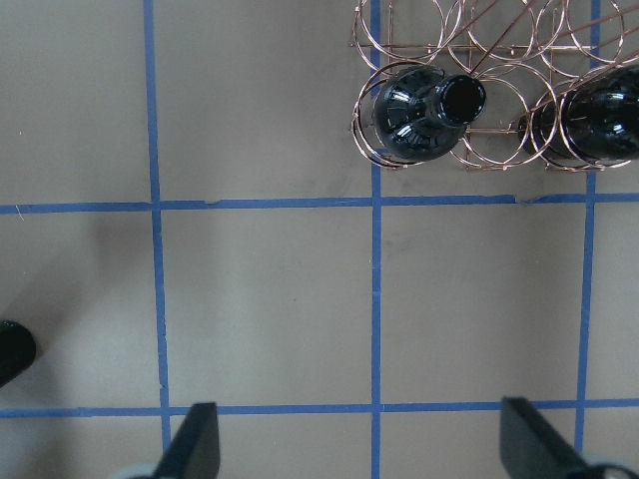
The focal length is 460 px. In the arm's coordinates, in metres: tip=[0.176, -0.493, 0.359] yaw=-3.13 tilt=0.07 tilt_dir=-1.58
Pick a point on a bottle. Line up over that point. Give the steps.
Bottle: pixel (420, 132)
Spot straight below the gripper: (333, 278)
Offset right in the image ≈ 0.061 m
Offset up in the image ≈ 0.126 m
Image right, in the arm's axes = (cos(yaw), sin(yaw)) = (cos(-3.13), sin(-3.13)) = (-1.000, -0.012)
Image up, in the arm's axes = (-sin(yaw), cos(yaw)) = (0.012, -1.000)
Move = offset right × image right + offset up × image up = 0.061 × (-1.000, -0.012) + 0.126 × (0.012, -1.000) = (-0.059, -0.127) m
Goal = tip + move = (0.176, -0.493) + (-0.059, -0.127) = (0.117, -0.620) m
Length of the move = √((-0.059)² + (-0.127)²) = 0.140 m
Already lined up (within 0.02 m)? 0.140 ≥ 0.02, so no
